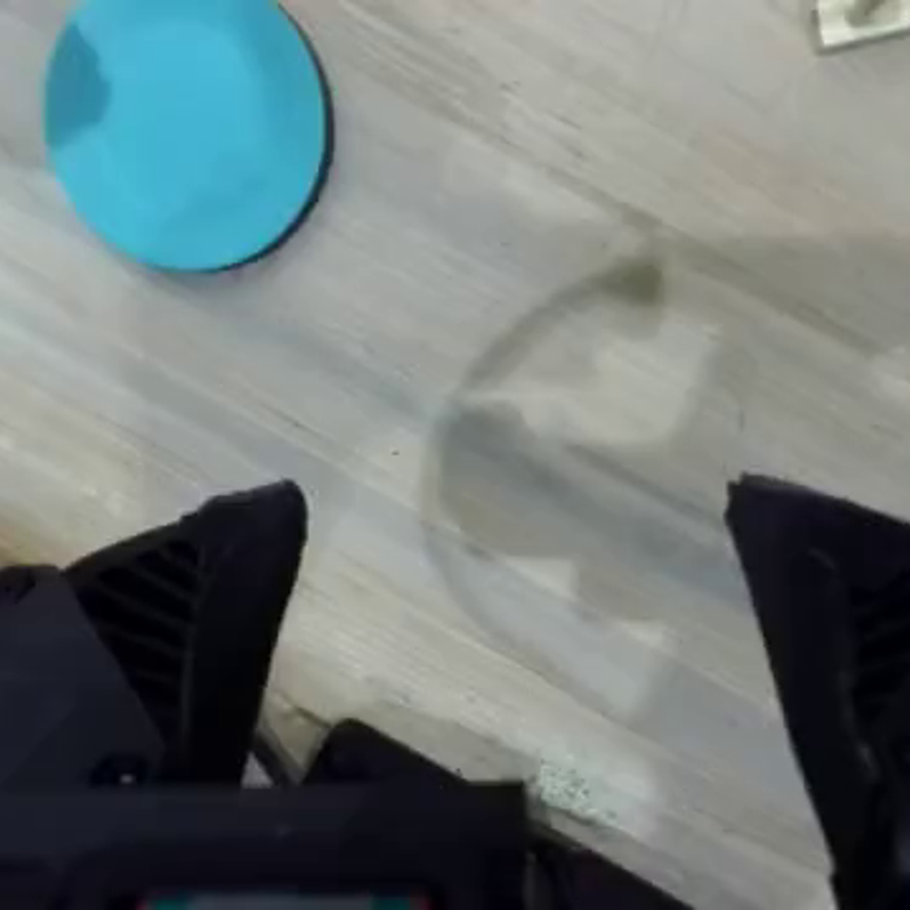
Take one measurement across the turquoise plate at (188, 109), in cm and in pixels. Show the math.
Actual size ≈ 11.6 cm
Edge pixels: (46, 135), (329, 135)
Apparent size = 329 − 46 = 283 px
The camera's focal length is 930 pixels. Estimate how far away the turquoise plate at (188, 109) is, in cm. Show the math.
Depth = focal length × actual size ÷ apparent size = 930 × 11.6 ÷ 283 = 38.1 cm
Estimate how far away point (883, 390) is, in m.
0.356
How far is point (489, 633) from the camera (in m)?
0.396
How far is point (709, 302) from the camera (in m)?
0.357
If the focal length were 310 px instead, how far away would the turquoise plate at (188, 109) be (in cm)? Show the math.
Depth = focal length × actual size ÷ apparent size = 310 × 11.6 ÷ 283 = 12.7 cm
